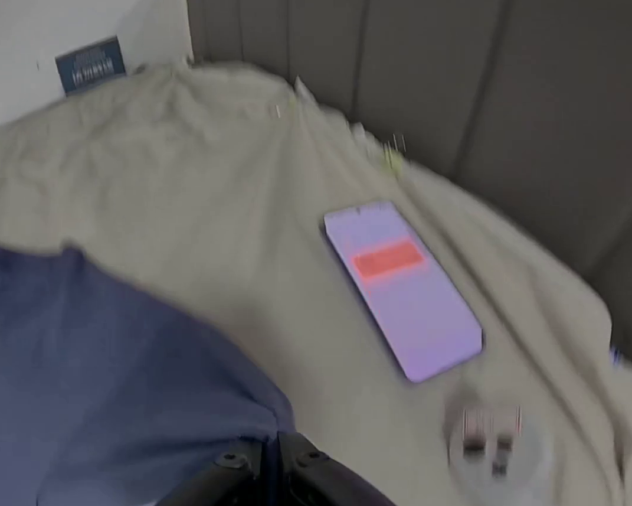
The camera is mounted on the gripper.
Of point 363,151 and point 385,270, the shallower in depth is point 385,270.
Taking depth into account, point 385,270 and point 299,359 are ten centimetres apart.
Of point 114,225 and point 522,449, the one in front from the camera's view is point 522,449.
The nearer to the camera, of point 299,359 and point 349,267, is point 299,359.
